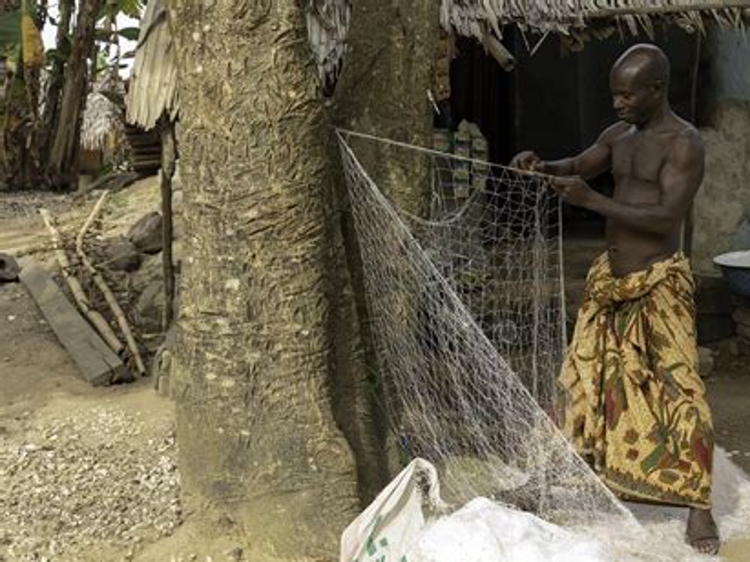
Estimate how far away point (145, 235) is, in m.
7.559
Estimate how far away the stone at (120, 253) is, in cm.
735.2
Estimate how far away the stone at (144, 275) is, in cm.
721.5
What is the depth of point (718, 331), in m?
7.059
